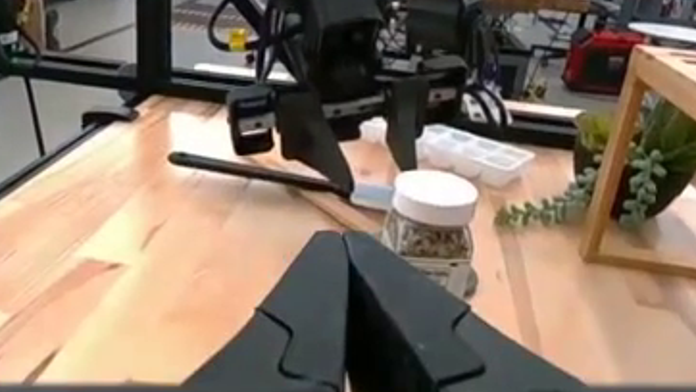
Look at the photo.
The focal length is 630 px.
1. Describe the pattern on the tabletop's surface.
It has wood grain in planks of varying light and darker tan tones.
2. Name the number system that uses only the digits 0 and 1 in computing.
Binary
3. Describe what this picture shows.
Black robot grippers are over a wooden table that holds a white-lidded jar, a long dark-handled utensil, a white compartmented tray, and a plant beside a wooden frame.
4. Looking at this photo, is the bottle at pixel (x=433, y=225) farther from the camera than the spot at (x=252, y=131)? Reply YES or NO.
NO
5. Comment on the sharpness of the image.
Somewhat soft and blurry
